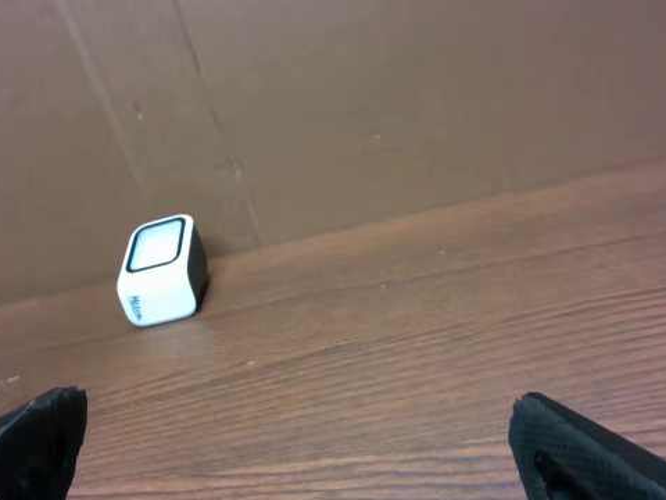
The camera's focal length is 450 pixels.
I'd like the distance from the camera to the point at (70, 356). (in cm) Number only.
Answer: 51.5
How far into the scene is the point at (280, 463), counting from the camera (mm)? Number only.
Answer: 316
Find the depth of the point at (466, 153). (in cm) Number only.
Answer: 59.7
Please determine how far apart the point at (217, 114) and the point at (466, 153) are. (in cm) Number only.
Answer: 33.0
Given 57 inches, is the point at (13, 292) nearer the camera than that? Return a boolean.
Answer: true
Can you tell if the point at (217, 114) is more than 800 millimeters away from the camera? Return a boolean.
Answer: false
